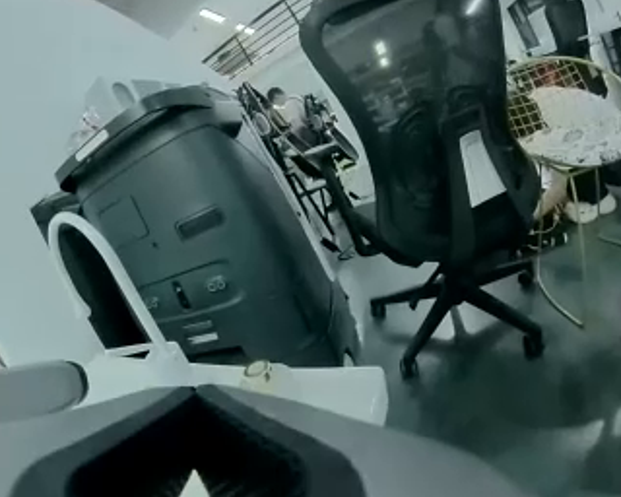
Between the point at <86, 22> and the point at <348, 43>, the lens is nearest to the point at <348, 43>.
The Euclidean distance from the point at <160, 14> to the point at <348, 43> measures 19 feet.
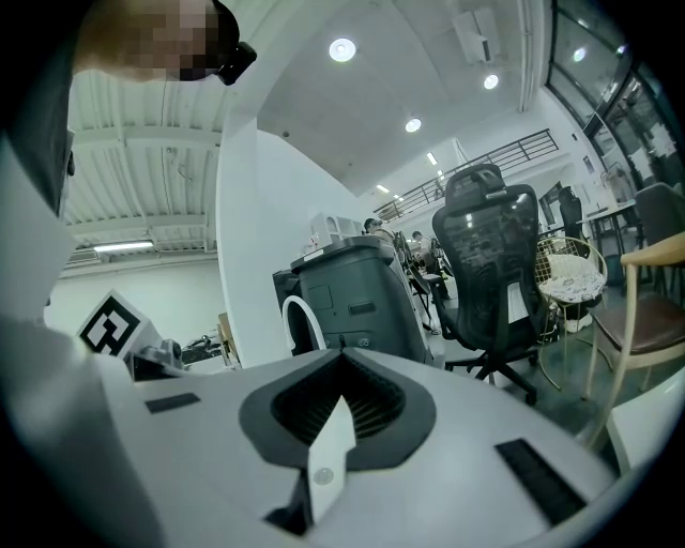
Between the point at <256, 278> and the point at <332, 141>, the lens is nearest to the point at <256, 278>.
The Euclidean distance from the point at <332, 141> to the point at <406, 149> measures 8 feet.
